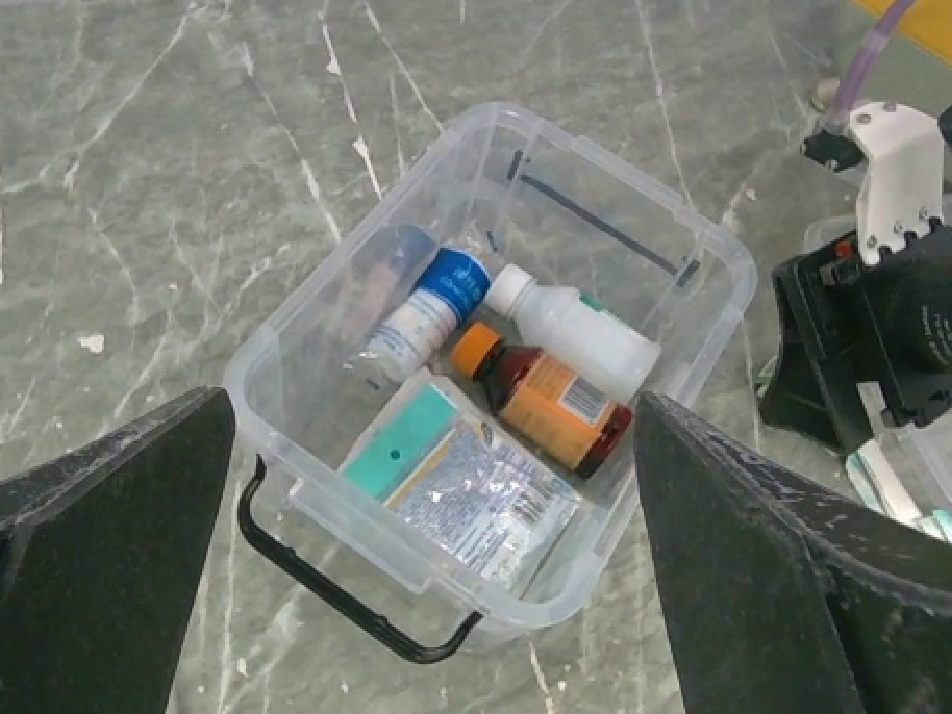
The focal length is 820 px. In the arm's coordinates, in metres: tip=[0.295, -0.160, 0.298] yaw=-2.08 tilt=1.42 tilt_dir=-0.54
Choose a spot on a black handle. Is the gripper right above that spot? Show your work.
Black handle: pixel (403, 650)
Going straight down, the gripper lands at: (370, 628)
Error right in the picture ~ 0.014 m
Error up in the picture ~ -0.008 m
Picture right, in the arm's axes = (cos(yaw), sin(yaw)) = (cos(-2.08), sin(-2.08)) = (-0.487, -0.873)
Picture up, in the arm's axes = (-sin(yaw), cos(yaw)) = (0.873, -0.487)
Move = error right * picture right + error up * picture up = 0.014 * (-0.487, -0.873) + (-0.008) * (0.873, -0.487) = (-0.014, -0.008) m
Target = tip + move = (0.295, -0.160) + (-0.014, -0.008) = (0.281, -0.168) m
Distance to move = sqrt((-0.014)**2 + (-0.008)**2) = 0.016 m
Lined up (within 0.02 m)? 0.016 < 0.02, so yes
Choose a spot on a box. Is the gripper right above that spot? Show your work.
Box: pixel (503, 182)
Going straight down, the gripper lands at: (370, 628)
Error right in the picture ~ 0.057 m
Error up in the picture ~ 0.236 m
Picture right, in the arm's axes = (cos(yaw), sin(yaw)) = (cos(-2.08), sin(-2.08)) = (-0.487, -0.873)
Picture up, in the arm's axes = (-sin(yaw), cos(yaw)) = (0.873, -0.487)
Move = error right * picture right + error up * picture up = 0.057 * (-0.487, -0.873) + 0.236 * (0.873, -0.487) = (0.178, -0.165) m
Target = tip + move = (0.295, -0.160) + (0.178, -0.165) = (0.473, -0.325) m
Distance to move = sqrt(0.178**2 + (-0.165)**2) = 0.243 m
Lined up (within 0.02 m)? 0.243 >= 0.02, so no
